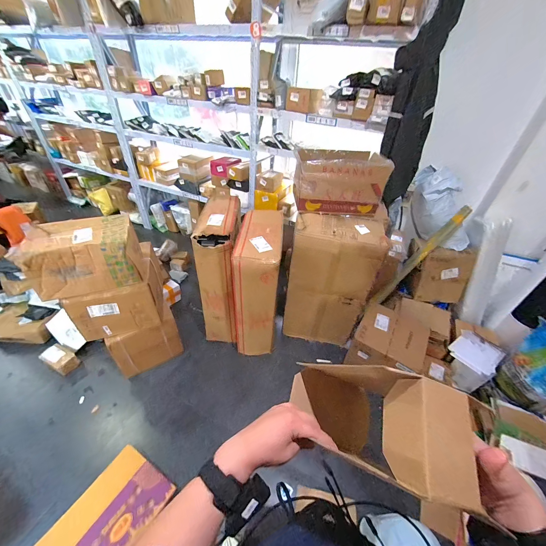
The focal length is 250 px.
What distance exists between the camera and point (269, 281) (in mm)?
1141

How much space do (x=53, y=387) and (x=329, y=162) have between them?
1.838 m

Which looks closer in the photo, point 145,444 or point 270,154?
point 145,444

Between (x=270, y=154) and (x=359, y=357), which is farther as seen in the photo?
(x=270, y=154)

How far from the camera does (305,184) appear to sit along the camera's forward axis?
1.228 meters

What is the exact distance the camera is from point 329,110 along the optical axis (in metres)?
1.377

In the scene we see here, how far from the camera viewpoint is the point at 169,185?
2.184 m

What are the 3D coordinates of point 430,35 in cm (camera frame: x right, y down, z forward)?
(70.3, -106.2, 109.6)

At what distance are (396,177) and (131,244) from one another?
1356mm

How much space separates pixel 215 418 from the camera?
1269 millimetres

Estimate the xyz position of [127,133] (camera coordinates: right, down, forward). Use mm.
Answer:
(-1224, -1175, 2067)

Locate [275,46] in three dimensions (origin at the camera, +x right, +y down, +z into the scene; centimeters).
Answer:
(1.5, -143.2, 154.8)

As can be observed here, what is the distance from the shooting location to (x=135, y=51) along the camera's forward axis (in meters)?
2.032

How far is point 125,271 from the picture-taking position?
3.437 feet

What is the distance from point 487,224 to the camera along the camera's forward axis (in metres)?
1.171

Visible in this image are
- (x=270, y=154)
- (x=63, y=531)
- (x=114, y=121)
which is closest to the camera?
(x=63, y=531)

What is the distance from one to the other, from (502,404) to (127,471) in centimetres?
164.7

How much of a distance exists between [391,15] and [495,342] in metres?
1.596

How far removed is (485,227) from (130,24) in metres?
2.405

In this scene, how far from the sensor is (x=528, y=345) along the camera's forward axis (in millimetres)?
1088

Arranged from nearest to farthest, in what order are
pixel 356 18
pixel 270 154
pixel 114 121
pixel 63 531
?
pixel 63 531 → pixel 356 18 → pixel 270 154 → pixel 114 121

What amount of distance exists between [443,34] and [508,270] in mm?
1099

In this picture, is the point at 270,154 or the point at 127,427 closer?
the point at 127,427
